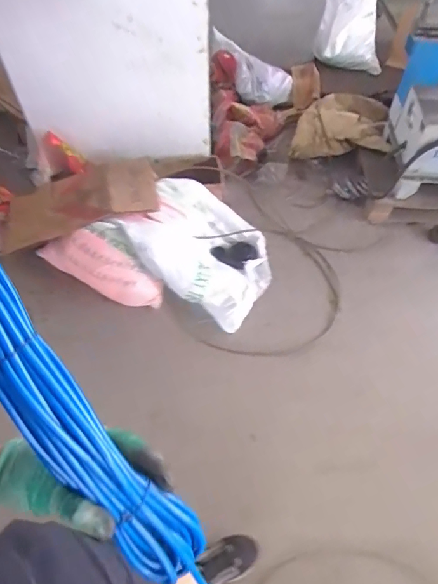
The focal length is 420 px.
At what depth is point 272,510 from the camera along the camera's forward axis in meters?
1.24

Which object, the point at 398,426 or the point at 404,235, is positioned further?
the point at 404,235

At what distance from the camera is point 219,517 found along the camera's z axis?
122.5 centimetres

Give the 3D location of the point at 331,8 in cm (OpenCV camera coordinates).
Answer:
(59.0, -148.4, 220.2)

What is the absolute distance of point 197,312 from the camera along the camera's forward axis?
1.65m

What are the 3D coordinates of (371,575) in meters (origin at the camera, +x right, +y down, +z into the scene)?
(0.410, 0.765, 1.135)

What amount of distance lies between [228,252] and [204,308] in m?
0.29

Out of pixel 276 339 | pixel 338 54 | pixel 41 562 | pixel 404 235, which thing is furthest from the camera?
pixel 338 54

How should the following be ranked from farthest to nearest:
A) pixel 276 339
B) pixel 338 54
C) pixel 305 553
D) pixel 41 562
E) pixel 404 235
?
pixel 338 54 → pixel 404 235 → pixel 276 339 → pixel 305 553 → pixel 41 562

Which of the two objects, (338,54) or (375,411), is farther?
(338,54)

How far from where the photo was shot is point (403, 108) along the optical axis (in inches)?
69.29

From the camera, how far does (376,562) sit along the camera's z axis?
1.14 meters

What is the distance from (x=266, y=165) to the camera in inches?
80.90

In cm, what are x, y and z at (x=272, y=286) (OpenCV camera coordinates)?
(22.1, -2.2, 173.0)

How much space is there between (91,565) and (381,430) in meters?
0.94

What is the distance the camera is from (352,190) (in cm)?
200.0

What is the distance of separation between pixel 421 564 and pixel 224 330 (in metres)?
0.92

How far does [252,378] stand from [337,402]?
312mm

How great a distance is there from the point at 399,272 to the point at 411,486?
110.5 centimetres

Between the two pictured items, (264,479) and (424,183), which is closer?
(264,479)

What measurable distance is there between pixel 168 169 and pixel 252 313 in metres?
0.75

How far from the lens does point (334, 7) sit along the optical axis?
2.19 metres

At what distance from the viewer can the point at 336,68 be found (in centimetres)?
234.6
